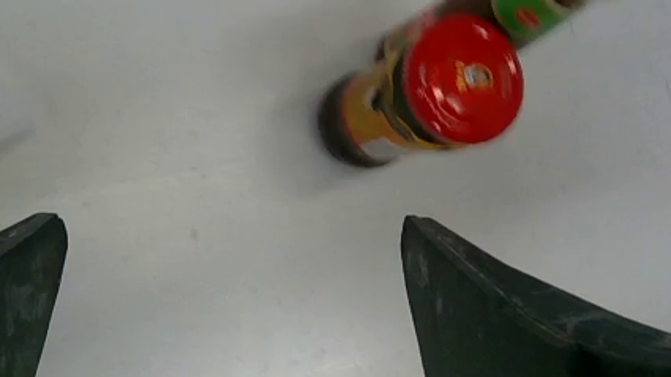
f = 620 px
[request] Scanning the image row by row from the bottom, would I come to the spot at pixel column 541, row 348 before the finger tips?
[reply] yes
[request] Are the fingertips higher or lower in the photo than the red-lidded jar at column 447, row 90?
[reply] lower
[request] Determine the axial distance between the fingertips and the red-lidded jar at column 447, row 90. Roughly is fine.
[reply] 13 centimetres
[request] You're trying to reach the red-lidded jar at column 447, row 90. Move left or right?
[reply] right
